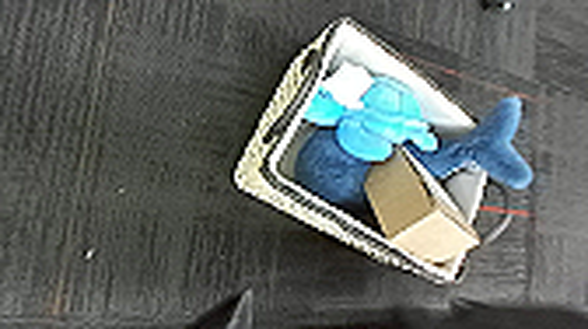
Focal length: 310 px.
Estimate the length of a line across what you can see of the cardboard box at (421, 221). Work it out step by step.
True span: about 19.5 cm
Endpoints: (379, 165), (448, 257)
Span in pixels = sqrt((448 - 379)^2 + (257 - 165)^2) = 115 px
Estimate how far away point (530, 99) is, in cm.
88.4
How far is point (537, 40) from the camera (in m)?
0.901
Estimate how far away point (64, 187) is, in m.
0.470
